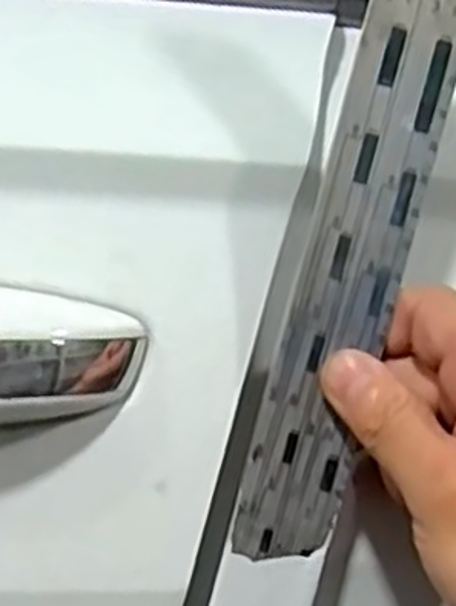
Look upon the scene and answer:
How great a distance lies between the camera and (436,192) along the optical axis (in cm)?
34.1

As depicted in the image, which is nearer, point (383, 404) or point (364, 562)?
point (383, 404)

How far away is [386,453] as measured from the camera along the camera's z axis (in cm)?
26.5

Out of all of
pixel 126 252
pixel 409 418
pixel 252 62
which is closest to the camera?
pixel 409 418

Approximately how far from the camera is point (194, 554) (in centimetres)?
28.9

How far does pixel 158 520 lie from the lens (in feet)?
0.95

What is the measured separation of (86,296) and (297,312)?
6.5 cm

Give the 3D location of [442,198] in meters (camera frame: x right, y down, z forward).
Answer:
(0.076, -0.036, 0.340)

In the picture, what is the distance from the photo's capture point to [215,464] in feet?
0.96

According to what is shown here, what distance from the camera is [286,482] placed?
0.29 meters

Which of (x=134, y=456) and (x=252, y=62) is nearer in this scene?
(x=134, y=456)

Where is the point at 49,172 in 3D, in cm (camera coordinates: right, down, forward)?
(-5.5, -4.0, 29.6)

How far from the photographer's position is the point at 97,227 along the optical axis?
298 mm

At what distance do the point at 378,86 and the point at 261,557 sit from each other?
0.15m

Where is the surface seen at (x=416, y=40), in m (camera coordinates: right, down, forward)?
(0.056, -0.077, 0.287)

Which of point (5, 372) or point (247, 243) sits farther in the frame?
point (247, 243)

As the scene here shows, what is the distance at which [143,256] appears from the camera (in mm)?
298

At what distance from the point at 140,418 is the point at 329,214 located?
8.5 cm

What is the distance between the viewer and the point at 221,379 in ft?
0.96

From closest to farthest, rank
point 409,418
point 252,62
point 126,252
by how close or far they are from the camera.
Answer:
point 409,418 < point 126,252 < point 252,62

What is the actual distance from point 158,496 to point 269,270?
0.08m

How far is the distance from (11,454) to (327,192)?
125mm

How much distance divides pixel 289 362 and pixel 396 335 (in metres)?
0.03
